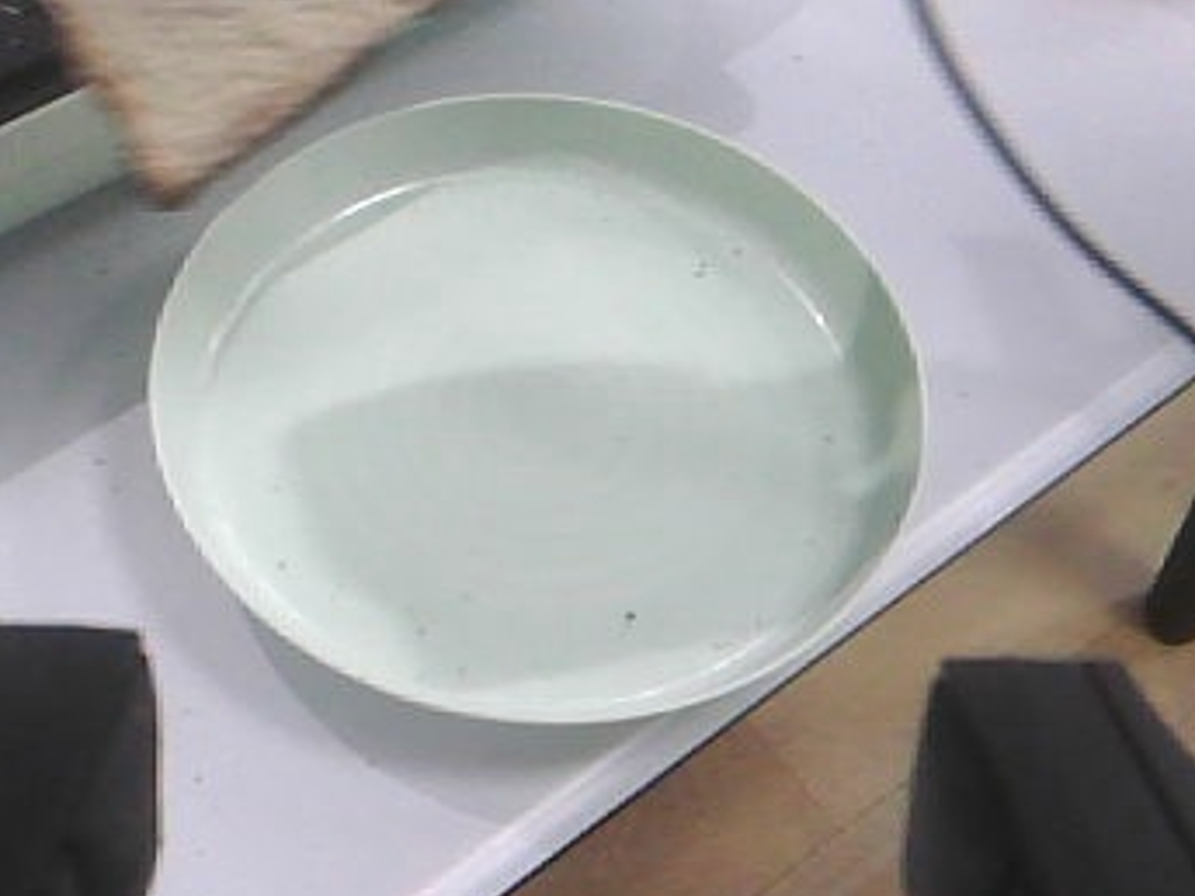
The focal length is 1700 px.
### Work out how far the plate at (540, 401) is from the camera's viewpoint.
42.1 cm, roughly.

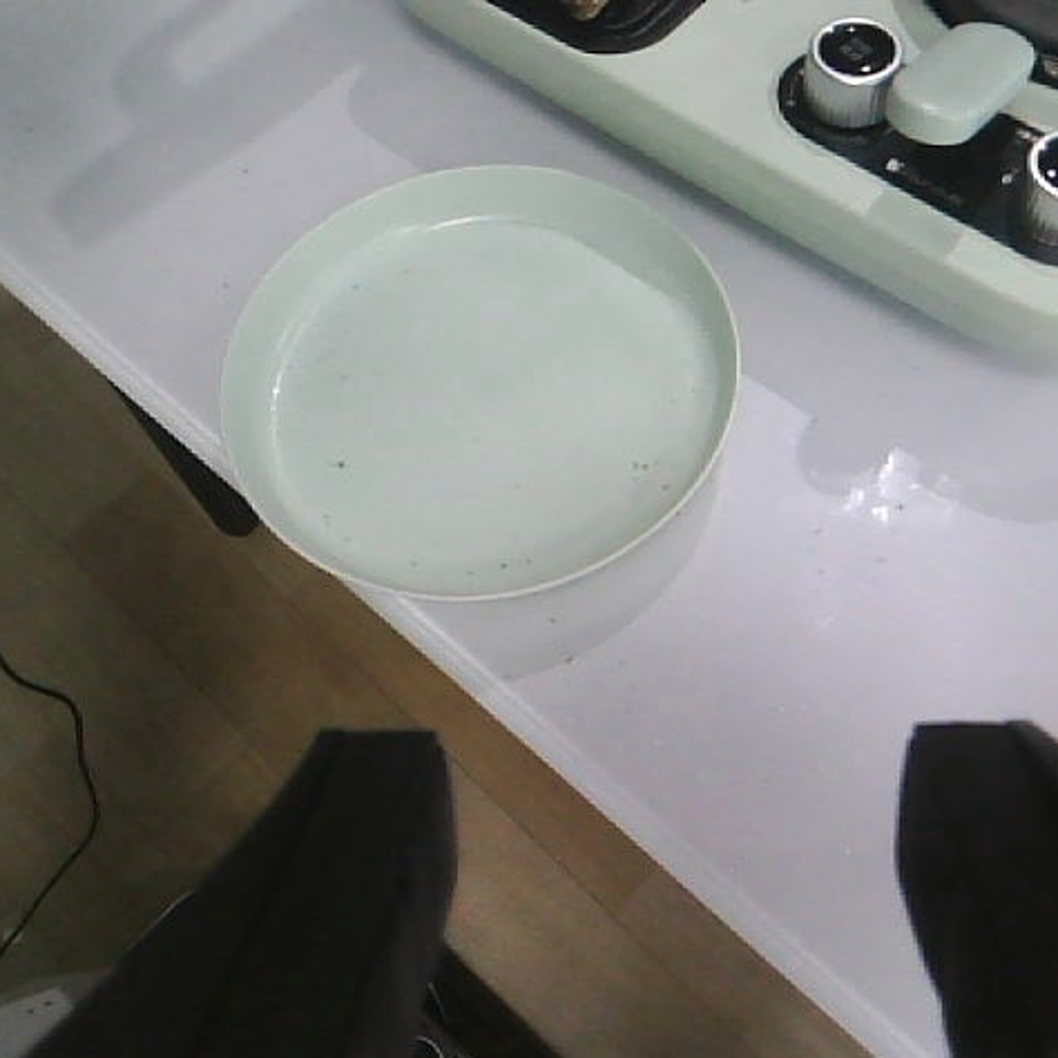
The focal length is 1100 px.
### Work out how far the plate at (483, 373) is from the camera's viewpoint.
41.1 cm, roughly.

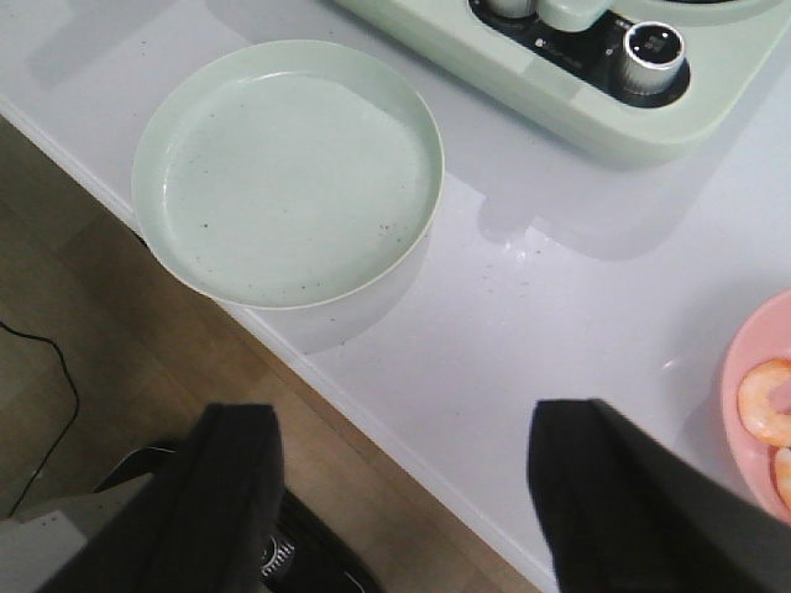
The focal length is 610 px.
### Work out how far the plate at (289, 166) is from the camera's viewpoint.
38.4 cm, roughly.

